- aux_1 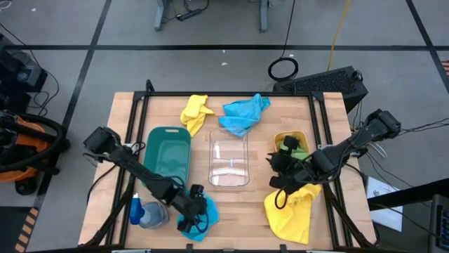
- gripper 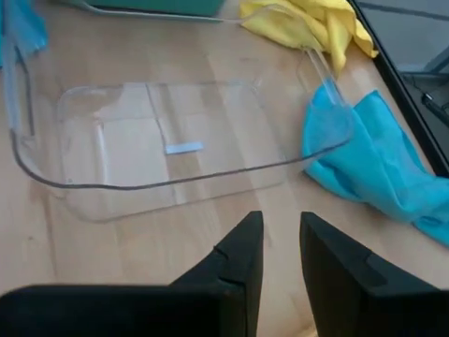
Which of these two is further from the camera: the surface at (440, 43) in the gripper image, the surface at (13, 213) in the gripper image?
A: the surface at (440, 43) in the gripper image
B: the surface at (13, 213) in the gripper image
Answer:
A
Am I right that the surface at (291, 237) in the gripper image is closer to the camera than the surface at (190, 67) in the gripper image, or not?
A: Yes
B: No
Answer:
A
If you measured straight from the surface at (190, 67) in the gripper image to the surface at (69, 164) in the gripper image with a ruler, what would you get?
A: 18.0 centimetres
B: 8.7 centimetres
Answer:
A
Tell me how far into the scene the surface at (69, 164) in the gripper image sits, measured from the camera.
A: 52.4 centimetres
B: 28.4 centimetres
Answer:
B
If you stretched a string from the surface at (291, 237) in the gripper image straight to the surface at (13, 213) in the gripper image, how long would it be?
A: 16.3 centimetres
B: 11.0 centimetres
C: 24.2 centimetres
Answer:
C
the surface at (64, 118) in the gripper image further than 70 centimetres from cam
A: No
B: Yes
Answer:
A
